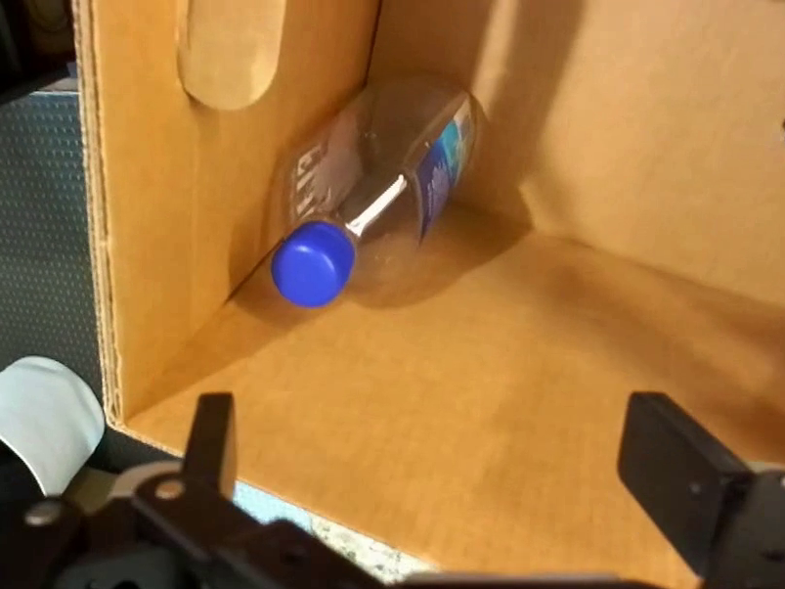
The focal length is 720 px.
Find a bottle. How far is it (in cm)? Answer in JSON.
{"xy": [370, 177], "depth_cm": 30.9}
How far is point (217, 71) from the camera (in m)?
0.22
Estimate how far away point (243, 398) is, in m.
0.28
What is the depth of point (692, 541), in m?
0.13
